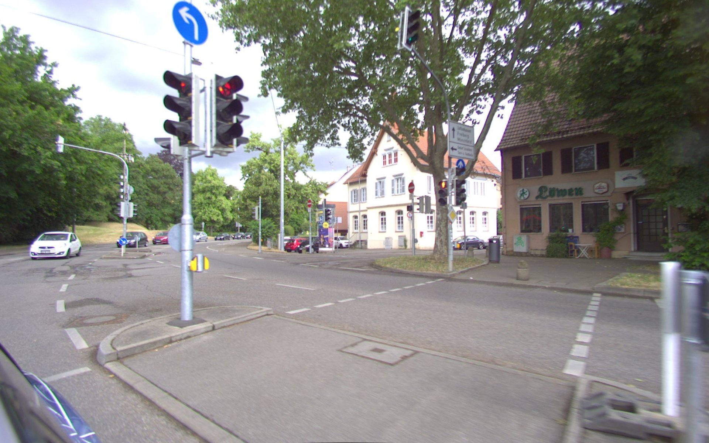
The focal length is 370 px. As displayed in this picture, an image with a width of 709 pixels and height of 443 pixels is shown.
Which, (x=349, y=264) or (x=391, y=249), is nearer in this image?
(x=349, y=264)

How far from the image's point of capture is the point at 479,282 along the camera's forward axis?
1165 cm

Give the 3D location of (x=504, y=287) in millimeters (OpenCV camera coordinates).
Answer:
(4471, 1892, 10620)

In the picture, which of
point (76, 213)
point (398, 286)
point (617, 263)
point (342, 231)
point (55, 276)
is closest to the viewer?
point (398, 286)

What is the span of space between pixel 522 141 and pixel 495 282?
44.6ft

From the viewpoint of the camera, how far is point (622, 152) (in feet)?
59.9

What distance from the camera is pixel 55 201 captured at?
1402 inches

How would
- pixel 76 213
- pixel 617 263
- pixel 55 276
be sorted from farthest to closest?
pixel 76 213 > pixel 617 263 > pixel 55 276

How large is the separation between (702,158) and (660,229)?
7.44 meters

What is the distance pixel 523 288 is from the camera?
34.4ft

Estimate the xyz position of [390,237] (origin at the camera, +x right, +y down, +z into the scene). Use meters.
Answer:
(4.33, 1.77, 38.80)

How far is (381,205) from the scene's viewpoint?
39931mm

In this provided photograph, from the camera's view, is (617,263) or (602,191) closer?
(617,263)

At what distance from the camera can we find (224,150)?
469 centimetres

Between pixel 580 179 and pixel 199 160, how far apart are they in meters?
20.6

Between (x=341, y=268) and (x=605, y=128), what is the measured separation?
13005 mm

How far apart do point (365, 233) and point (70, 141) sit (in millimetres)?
30815

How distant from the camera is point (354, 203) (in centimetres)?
4886

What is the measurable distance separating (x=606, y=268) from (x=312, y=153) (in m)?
16.1

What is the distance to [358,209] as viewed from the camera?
47.7 m

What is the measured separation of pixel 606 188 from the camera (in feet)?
61.4

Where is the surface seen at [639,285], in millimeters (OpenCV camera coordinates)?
(7506, 1639, 9518)

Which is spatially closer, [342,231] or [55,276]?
[55,276]
